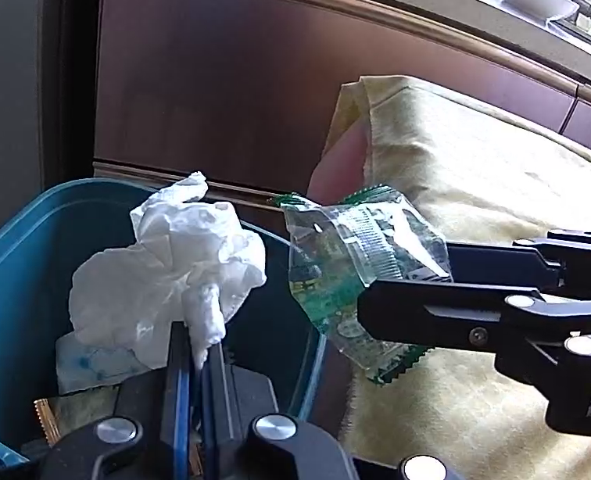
Which is nearer to us in this shot, the spot at <335, 18> or the crumpled white tissue at <166, 281>?

The crumpled white tissue at <166, 281>

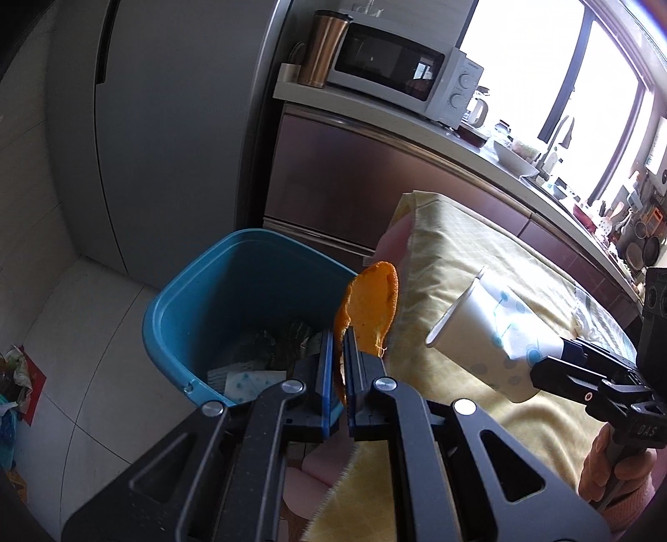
Which is nearer to us in this shot, the pale countertop at <480, 154> or the spot at <453, 428>?

The spot at <453, 428>

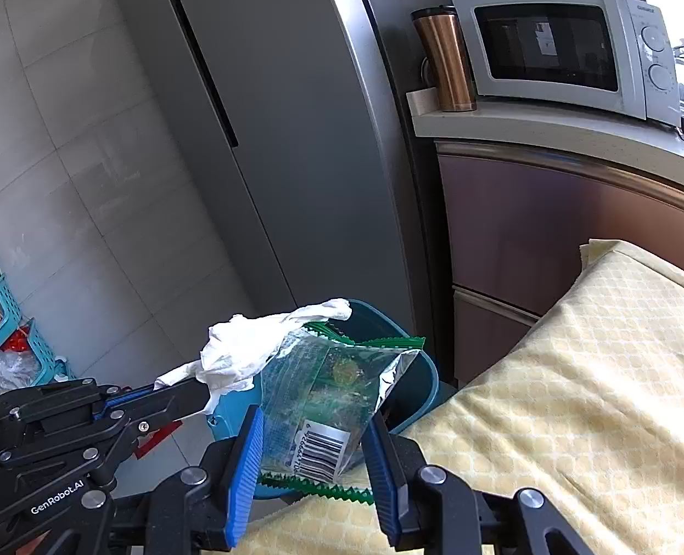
Which is nearer to us in this shot, the blue bin at <418, 390> or the yellow cloth at <582, 418>?

The yellow cloth

